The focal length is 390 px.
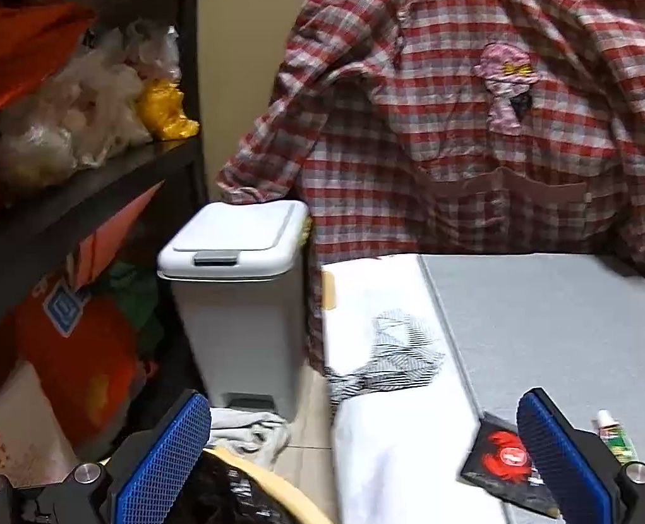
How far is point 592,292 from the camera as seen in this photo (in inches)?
17.64

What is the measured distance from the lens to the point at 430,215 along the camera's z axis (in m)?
0.685

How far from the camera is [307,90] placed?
56.5 cm

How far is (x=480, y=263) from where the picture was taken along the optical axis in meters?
0.524

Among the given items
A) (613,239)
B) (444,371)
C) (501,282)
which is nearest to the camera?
(444,371)

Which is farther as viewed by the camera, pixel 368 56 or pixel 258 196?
pixel 258 196

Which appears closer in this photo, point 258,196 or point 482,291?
point 482,291

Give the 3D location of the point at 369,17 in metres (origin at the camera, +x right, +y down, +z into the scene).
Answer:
(0.063, -0.386, 0.523)

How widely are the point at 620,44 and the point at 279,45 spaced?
1.719 feet

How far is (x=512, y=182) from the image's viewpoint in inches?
22.54

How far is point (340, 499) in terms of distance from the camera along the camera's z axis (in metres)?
0.264

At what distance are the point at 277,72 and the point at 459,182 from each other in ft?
1.177

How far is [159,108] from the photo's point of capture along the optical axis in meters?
0.590

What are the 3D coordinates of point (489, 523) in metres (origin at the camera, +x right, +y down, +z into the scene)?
(0.109, 0.178, 0.203)

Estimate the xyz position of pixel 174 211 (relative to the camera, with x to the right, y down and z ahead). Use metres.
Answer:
(-0.281, -0.097, 0.698)

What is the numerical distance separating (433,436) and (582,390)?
16.6cm

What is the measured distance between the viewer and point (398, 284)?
0.480 m

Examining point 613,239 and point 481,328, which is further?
point 613,239

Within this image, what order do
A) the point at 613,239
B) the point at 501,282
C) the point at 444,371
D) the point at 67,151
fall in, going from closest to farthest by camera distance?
the point at 444,371 → the point at 67,151 → the point at 501,282 → the point at 613,239

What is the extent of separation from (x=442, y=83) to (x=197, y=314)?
1.727 ft

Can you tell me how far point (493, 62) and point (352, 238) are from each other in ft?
1.290

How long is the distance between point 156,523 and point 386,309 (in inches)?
14.90

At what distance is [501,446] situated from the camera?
0.828ft
